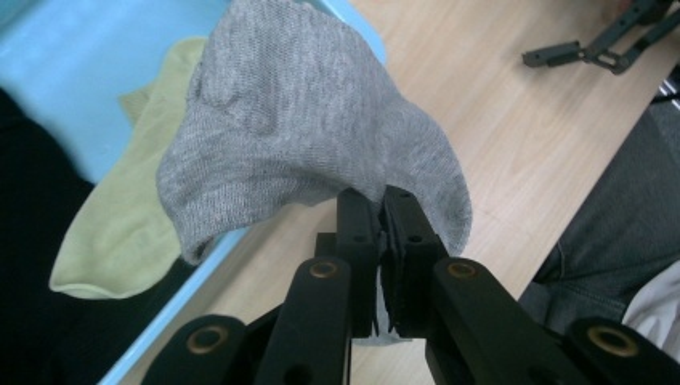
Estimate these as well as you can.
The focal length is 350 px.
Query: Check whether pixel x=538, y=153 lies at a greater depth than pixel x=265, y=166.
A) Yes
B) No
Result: A)
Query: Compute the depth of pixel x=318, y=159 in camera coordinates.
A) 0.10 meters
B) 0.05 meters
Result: A)
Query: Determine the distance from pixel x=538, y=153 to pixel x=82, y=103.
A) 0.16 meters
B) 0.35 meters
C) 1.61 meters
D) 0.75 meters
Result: B)
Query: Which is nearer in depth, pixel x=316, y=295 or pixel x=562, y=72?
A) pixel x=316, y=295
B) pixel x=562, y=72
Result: A)
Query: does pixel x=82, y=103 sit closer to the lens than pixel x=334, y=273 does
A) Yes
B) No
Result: B)
